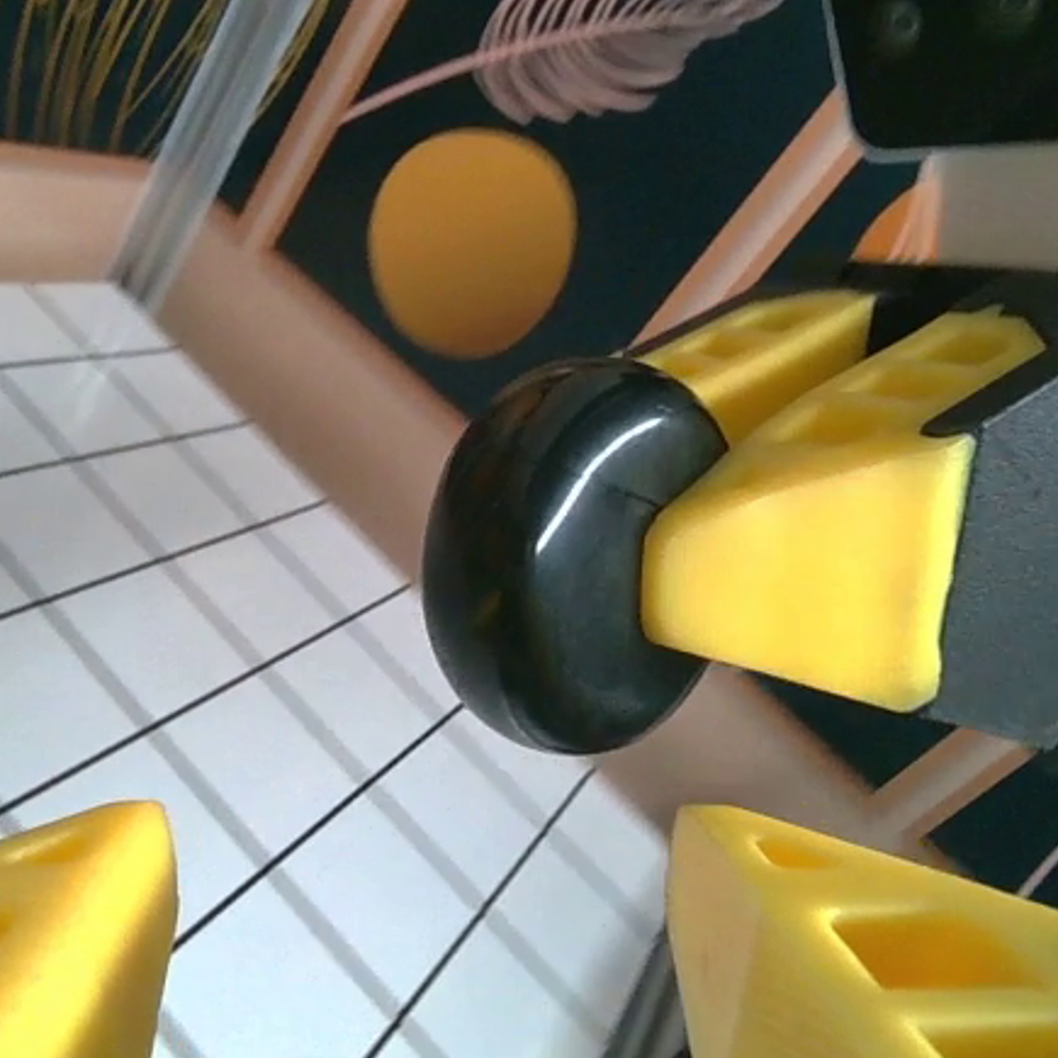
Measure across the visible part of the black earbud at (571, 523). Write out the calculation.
True size ≈ 4.7 cm
Edge pixels: (549, 750), (588, 361)
Size in pixels = √((588 − 549)² + (750 − 361)²) = 391 px
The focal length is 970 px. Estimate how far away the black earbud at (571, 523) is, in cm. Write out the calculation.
Depth = focal length × true size ÷ size in pixels = 970 × 4.7 ÷ 391 = 11.7 cm
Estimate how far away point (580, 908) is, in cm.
61.2
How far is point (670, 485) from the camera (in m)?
0.12
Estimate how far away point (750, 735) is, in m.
0.73
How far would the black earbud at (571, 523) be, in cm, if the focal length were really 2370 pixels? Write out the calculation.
Depth = focal length × true size ÷ size in pixels = 2370 × 4.7 ÷ 391 = 28.5 cm
